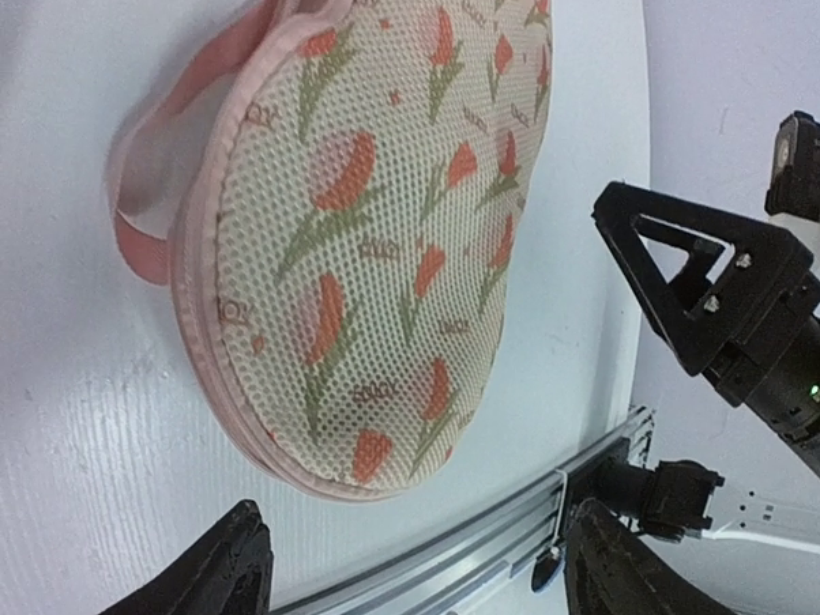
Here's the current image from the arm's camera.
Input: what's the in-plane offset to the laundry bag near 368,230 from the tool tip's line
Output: left by 0.02 m; up by 0.04 m
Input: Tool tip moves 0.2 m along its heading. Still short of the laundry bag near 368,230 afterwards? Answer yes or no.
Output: no
